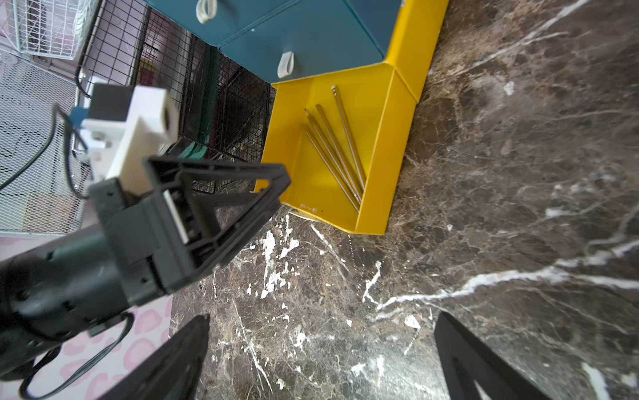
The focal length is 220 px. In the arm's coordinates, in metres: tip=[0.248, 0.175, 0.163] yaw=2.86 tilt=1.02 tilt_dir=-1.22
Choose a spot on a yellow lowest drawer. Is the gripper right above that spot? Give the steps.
Yellow lowest drawer: pixel (380, 89)
Spot straight below the gripper: (435, 300)
Offset right in the image ≈ -0.027 m
Offset up in the image ≈ 0.219 m
Image right, in the arm's axes = (cos(yaw), sin(yaw)) = (cos(2.86), sin(2.86)) = (-0.961, 0.278)
Image up, in the arm's axes = (-sin(yaw), cos(yaw)) = (-0.278, -0.961)
Move = offset right · image right + offset up · image up = -0.027 · (-0.961, 0.278) + 0.219 · (-0.278, -0.961) = (-0.035, -0.218) m
Goal = tip + move = (0.248, 0.175) + (-0.035, -0.218) = (0.213, -0.043) m
Distance to move = √((-0.035)² + (-0.218)²) = 0.221 m
Lined up (within 0.02 m)? 0.221 ≥ 0.02, so no
